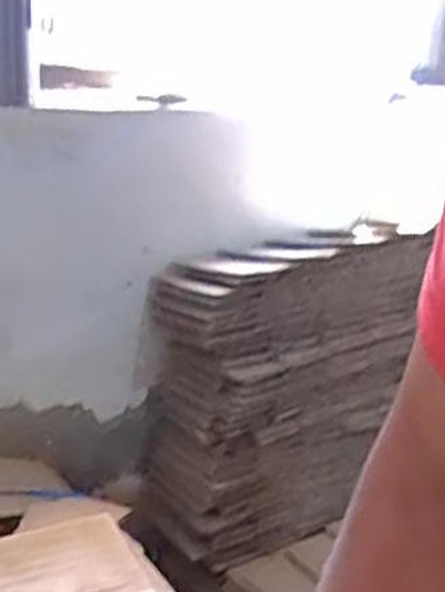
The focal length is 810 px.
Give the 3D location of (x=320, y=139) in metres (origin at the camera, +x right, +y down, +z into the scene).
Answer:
(0.151, -0.236, 1.341)

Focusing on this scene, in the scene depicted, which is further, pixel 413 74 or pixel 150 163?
pixel 413 74

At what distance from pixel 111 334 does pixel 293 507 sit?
0.40 metres

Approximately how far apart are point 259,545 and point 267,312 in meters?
0.39

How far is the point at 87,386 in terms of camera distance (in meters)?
1.24

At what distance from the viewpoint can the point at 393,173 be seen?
1403 mm

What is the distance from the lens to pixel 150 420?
51.98 inches

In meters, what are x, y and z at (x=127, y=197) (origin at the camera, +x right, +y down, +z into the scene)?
(-0.133, -0.134, 1.173)

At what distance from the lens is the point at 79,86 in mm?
1117

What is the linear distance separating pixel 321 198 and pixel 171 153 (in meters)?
0.28

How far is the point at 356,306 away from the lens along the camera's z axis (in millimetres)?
1202

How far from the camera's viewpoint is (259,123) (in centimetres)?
127.8

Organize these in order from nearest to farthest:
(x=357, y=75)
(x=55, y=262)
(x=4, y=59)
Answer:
(x=4, y=59) < (x=55, y=262) < (x=357, y=75)

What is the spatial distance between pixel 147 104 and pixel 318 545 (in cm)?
71.4

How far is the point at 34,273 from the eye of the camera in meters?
1.12

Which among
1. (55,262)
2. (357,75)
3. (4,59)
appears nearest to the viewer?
(4,59)

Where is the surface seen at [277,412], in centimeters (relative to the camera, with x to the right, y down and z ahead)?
(8.0, 17.1, 118.2)

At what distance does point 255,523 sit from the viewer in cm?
125.2

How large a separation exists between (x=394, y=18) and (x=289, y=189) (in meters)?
0.30

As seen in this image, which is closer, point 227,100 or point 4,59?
point 4,59

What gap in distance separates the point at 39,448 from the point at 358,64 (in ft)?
2.51

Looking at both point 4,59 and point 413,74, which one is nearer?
point 4,59

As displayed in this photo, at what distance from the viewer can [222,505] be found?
122.7cm
